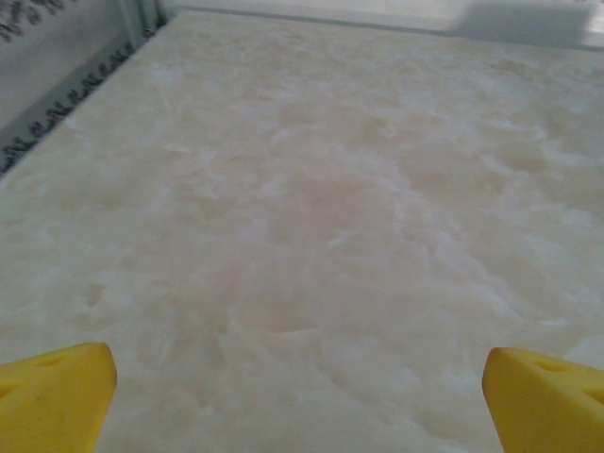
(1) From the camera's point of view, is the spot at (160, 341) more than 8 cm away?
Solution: yes
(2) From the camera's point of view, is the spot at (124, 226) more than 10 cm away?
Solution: yes
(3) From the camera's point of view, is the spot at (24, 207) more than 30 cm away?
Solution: no
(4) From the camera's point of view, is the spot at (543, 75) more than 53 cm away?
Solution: no
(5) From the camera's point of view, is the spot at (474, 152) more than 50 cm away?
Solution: no
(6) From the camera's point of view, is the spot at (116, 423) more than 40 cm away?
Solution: no
